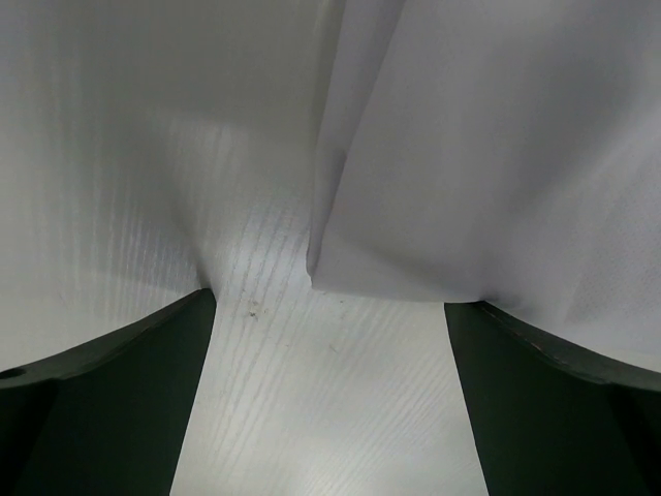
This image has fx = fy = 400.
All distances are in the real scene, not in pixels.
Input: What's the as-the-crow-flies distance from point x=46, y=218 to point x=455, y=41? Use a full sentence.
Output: The actual distance between point x=46, y=218 and point x=455, y=41 is close to 5.4 inches.
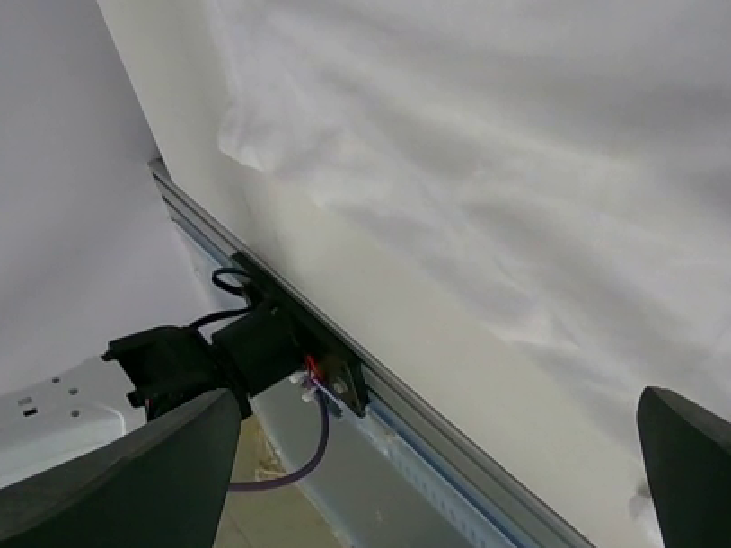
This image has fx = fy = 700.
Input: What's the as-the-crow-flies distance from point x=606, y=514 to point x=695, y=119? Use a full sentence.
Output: The actual distance between point x=606, y=514 and point x=695, y=119 is close to 8.3 inches.
